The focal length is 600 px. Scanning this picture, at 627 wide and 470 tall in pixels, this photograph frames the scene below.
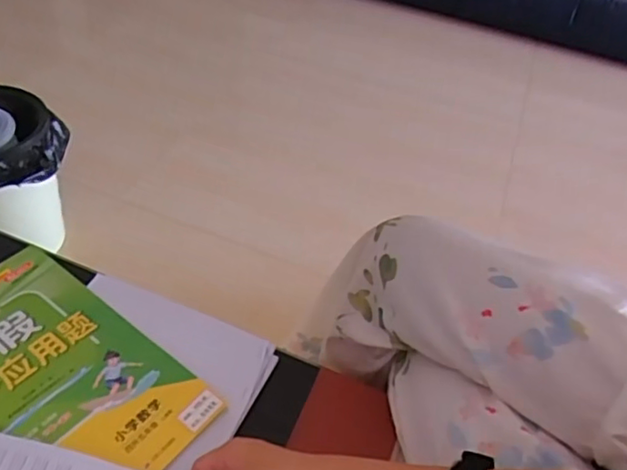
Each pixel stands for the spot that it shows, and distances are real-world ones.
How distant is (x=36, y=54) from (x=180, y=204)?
2.594ft

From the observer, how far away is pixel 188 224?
4.002 ft

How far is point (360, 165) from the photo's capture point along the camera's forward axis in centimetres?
133.6

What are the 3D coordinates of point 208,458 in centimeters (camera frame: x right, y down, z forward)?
(-8.3, 17.6, 47.7)

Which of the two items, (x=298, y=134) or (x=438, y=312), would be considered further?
(x=298, y=134)

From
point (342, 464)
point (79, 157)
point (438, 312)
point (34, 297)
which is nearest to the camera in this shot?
point (342, 464)

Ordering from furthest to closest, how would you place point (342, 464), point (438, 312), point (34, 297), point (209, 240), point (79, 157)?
point (79, 157) > point (209, 240) > point (34, 297) > point (438, 312) > point (342, 464)

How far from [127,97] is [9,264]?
1.132 metres

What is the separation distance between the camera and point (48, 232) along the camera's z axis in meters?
1.118

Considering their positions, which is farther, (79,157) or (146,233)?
(79,157)

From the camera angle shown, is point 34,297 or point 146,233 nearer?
point 34,297

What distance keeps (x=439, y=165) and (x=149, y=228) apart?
64.7cm

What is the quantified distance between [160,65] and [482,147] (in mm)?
864

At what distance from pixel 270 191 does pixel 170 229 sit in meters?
0.232

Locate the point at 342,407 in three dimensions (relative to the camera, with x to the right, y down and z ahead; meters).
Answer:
(0.027, 0.162, 0.576)

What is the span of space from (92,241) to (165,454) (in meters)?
0.765

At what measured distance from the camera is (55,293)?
23.29 inches

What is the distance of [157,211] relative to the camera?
3.984ft

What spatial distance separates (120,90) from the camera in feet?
5.390

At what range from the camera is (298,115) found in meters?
1.480

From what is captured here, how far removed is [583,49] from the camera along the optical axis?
189.1 cm

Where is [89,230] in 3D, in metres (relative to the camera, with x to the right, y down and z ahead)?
(-0.445, -0.009, 1.174)

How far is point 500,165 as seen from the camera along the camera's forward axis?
1.453m
